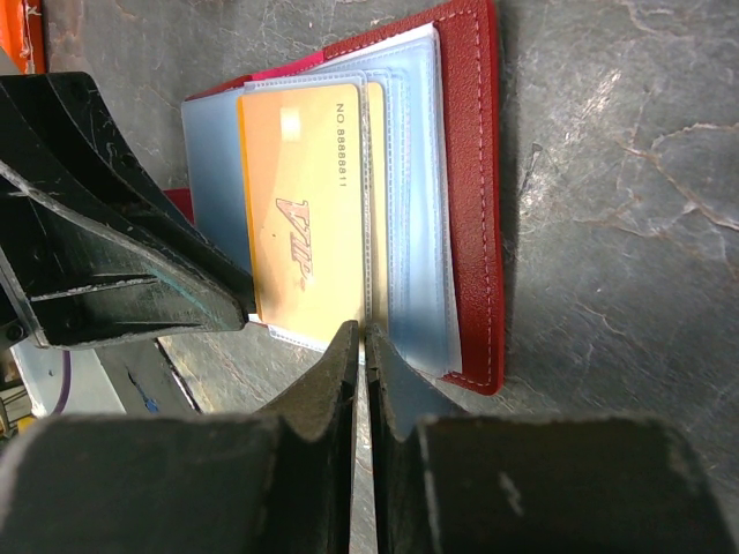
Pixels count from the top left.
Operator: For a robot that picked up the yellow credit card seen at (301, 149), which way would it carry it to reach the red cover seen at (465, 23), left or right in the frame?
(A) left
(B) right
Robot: B
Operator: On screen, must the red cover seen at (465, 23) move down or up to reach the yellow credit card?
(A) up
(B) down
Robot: B
